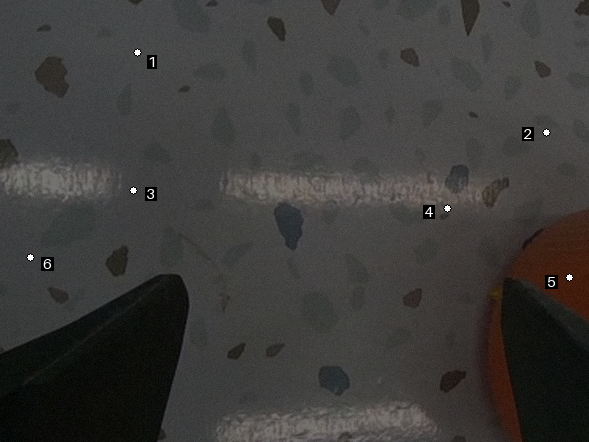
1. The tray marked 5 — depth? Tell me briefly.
Seen from the camera, the tray marked 5 lies at a depth of 23.0 centimetres.
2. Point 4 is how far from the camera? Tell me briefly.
The camera is separated from point 4 by 29.9 centimetres.
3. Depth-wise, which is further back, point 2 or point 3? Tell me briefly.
Between point 2 and point 3, the greater distance from the camera belongs to point 2.
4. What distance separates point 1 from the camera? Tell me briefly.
The camera is separated from point 1 by 27.1 centimetres.
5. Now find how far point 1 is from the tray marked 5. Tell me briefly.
Straight-line distance, the tray marked 5 to point 1: 20.4 centimetres.
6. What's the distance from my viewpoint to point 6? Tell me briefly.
The depth of point 6 is 25.9 centimetres.
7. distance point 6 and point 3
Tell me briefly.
Point 6 and point 3 sit about 4.7 centimetres from each other.
